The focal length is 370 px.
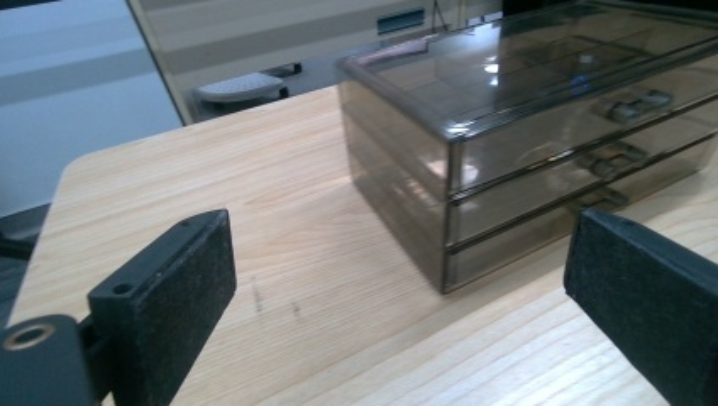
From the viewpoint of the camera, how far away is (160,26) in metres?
1.099

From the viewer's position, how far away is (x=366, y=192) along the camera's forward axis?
27.9 cm

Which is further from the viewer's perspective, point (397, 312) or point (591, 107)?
point (397, 312)

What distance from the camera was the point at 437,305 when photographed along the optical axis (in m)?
0.211

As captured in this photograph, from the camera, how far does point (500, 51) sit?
0.945 ft

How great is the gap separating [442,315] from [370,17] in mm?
1391

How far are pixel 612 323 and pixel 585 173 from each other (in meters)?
0.150

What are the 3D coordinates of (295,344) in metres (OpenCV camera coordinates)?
(-0.035, 0.077, 0.201)

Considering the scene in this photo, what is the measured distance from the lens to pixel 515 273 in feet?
0.731

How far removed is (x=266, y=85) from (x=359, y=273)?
5.426 feet

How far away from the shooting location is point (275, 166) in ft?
1.112

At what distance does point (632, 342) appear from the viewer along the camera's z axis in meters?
0.077

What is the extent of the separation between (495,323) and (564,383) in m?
0.040

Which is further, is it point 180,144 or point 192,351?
point 180,144

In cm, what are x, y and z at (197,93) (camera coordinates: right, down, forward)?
(-78.9, -53.0, 177.7)

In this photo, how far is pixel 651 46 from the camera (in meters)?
0.258

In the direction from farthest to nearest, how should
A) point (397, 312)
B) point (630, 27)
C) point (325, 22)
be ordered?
1. point (325, 22)
2. point (630, 27)
3. point (397, 312)

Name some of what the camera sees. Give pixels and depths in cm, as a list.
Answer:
- drawer handles (630, 107): 18.5 cm
